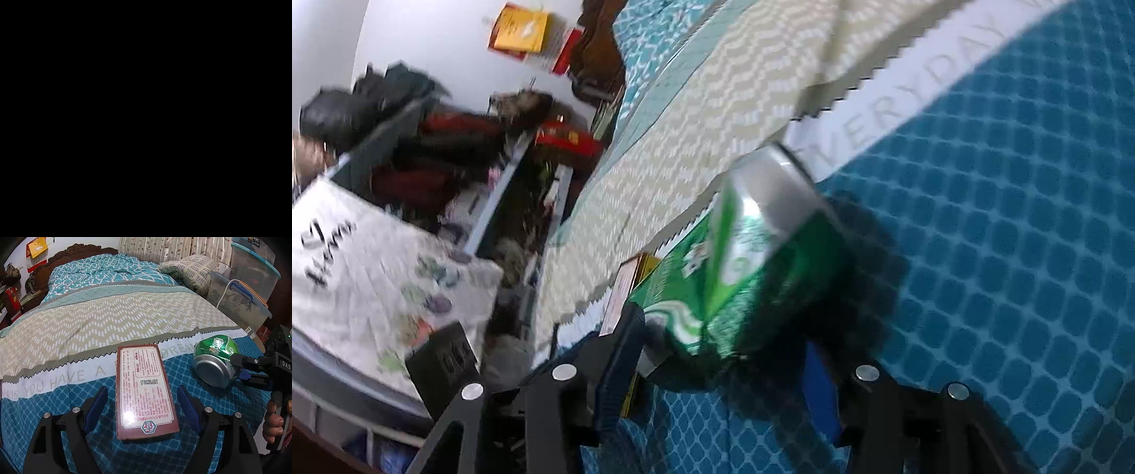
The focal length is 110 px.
Q1. Give the depth of the crushed green drink can at (215, 361) relative to the camera. Use inches.
A1. 4.9 inches.

Q2. Find the depth of the surface at (69, 347). Use inches.
A2. 7.1 inches.

Q3. Quick one: depth of the surface at (182, 432) (inches)?
A3. 4.5 inches.

Q4. Is the gap between the camera and the folded blanket at (191, 271) smaller than 9 inches? (yes/no)
A4. No.

Q5. How far away from the viewer does the flat brown-edged box at (145, 390) sit (inches)?
A5. 4.5 inches.

Q6. Give me the depth of the surface at (164, 329). Use inches.
A6. 9.3 inches.

Q7. In this image, which is closer: the surface at (144, 288) or the surface at (71, 281)?
A7. The surface at (144, 288).

